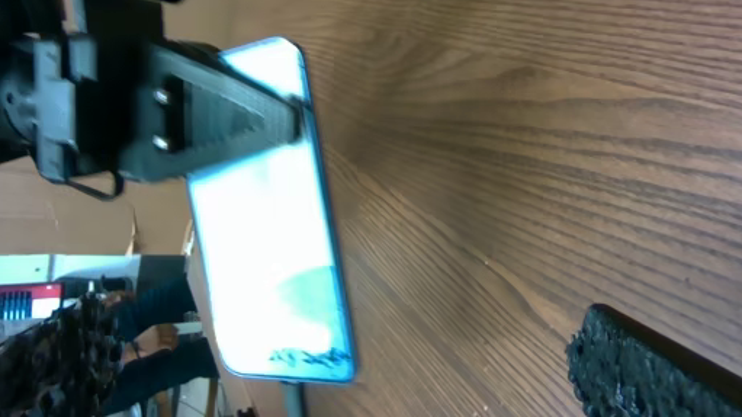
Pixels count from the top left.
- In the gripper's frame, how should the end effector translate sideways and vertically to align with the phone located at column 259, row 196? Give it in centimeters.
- It's 4.4 cm left and 3.6 cm down.
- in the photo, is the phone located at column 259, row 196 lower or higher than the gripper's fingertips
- In the photo, the phone located at column 259, row 196 appears higher than the gripper's fingertips.
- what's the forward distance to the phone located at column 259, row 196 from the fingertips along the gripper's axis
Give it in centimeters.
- 11.6 cm in the pointing direction.
